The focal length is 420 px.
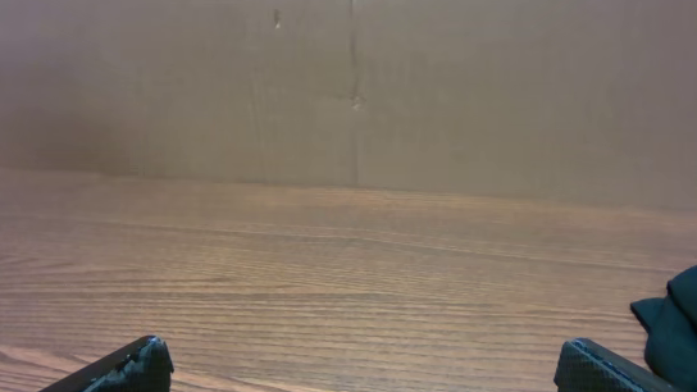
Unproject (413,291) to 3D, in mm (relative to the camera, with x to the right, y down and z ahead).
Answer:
(65, 95, 410)

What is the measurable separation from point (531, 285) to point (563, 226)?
15.2 centimetres

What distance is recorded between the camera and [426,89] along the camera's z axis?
1.841 feet

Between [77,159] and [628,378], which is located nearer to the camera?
[628,378]

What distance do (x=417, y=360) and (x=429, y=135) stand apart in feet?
1.133

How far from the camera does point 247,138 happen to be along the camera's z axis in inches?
25.41

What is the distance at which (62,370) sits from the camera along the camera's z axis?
327mm

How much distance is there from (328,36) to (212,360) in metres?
0.415

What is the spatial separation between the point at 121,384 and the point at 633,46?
0.608m

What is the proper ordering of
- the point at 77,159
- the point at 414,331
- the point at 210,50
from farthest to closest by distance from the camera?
the point at 77,159 → the point at 210,50 → the point at 414,331

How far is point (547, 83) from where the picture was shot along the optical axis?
0.529 meters

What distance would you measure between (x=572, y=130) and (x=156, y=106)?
604 mm

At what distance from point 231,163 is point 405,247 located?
334 mm

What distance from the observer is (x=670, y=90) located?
1.656ft

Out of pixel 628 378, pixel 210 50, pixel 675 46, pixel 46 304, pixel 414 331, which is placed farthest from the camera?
pixel 210 50

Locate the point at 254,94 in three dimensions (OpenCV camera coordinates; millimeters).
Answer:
(-135, -147, 609)

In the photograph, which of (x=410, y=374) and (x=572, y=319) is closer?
(x=410, y=374)

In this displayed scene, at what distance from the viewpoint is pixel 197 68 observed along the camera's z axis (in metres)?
0.607

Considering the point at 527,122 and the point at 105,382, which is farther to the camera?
the point at 527,122

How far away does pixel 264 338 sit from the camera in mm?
355

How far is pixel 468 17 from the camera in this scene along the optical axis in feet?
1.679

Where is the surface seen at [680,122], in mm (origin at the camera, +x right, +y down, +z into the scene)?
(429, -95, 519)

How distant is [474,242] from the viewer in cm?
49.2
